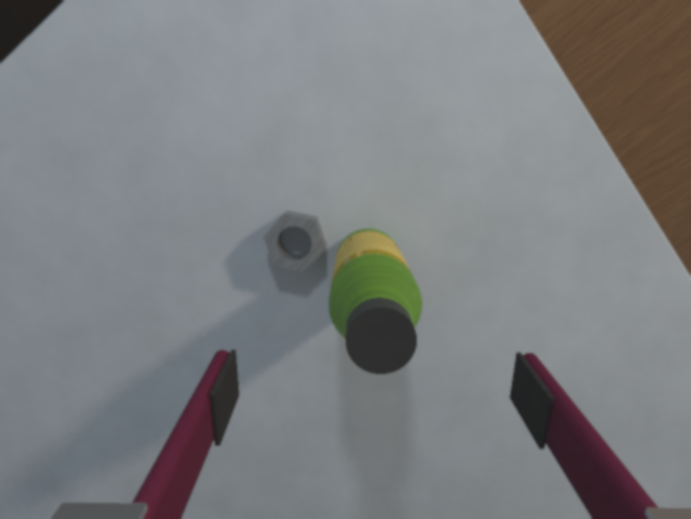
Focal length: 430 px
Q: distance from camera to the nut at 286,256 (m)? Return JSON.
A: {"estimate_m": 0.311}
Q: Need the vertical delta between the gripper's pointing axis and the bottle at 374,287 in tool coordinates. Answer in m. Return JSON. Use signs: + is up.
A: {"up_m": 0.002}
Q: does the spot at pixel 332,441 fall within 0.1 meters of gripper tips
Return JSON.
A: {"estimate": false}
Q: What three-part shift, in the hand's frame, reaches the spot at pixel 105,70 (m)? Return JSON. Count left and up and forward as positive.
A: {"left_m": 0.176, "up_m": 0.108, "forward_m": 0.206}
